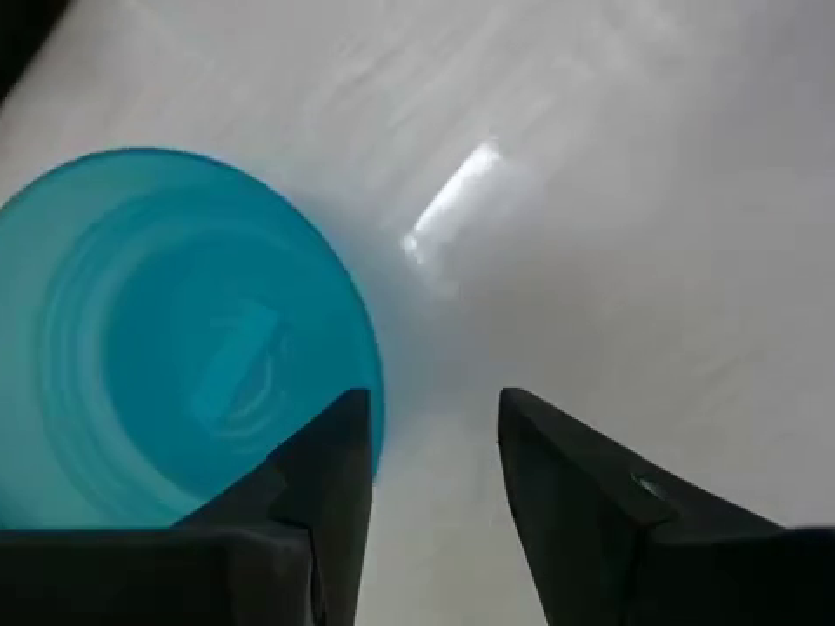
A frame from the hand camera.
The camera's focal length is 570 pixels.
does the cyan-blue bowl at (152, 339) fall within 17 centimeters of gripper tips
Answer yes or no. Yes.
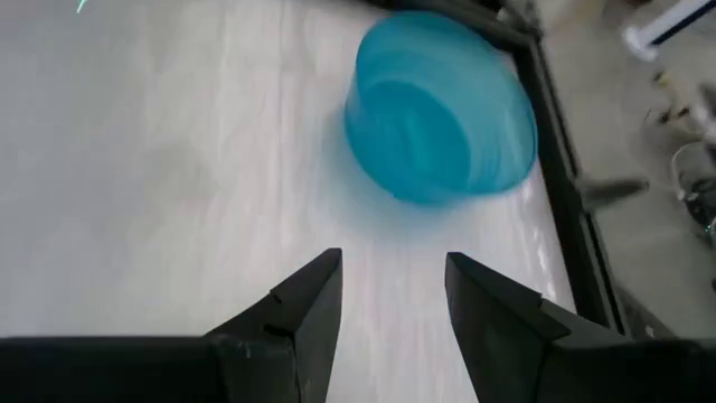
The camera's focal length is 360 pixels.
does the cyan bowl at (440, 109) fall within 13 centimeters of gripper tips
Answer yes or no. No.
